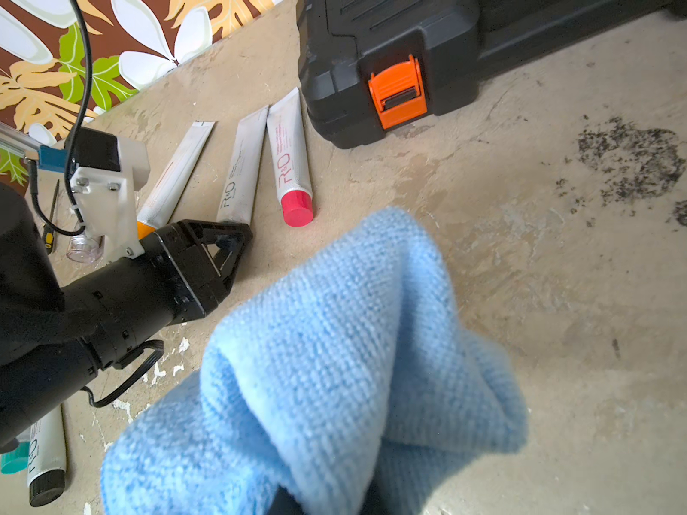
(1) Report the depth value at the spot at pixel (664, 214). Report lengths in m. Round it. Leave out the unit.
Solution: 0.18
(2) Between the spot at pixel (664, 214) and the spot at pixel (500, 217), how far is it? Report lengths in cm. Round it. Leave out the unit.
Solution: 8
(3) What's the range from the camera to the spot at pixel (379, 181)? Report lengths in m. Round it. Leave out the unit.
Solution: 0.26
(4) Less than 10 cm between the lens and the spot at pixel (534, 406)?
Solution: no
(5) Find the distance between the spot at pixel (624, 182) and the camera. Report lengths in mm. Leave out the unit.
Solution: 194
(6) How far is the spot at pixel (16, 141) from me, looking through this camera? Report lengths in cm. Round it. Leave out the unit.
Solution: 61
